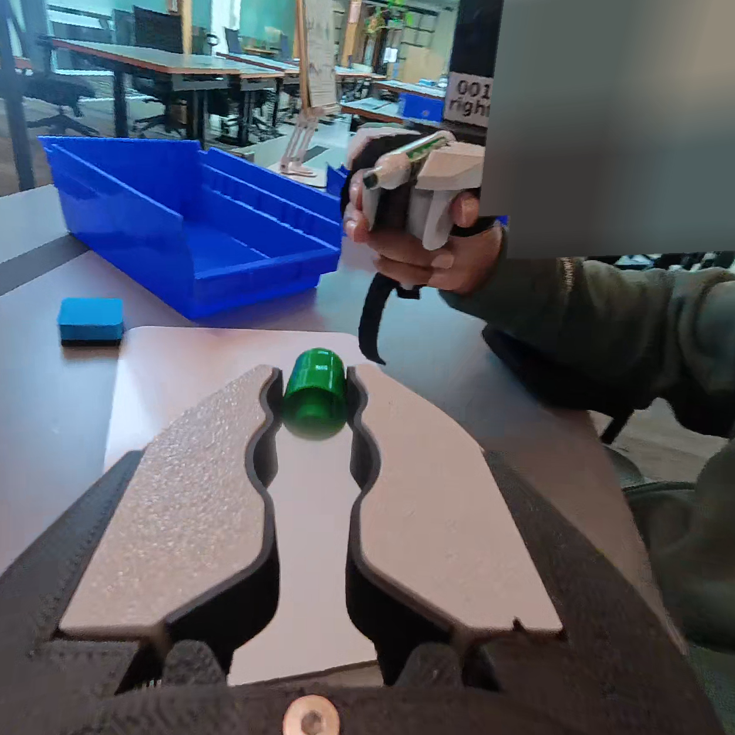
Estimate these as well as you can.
What's nearer the camera in this picture, the spot at (x=661, y=534) or the spot at (x=407, y=474)?
the spot at (x=407, y=474)

What's the depth to the spot at (x=654, y=347)?
44 centimetres

Am I right that the spot at (x=563, y=279) is closer to the camera than the spot at (x=488, y=526), or not?
no

Which one is deeper in the image, the spot at (x=126, y=230) or the spot at (x=33, y=487)?
the spot at (x=126, y=230)

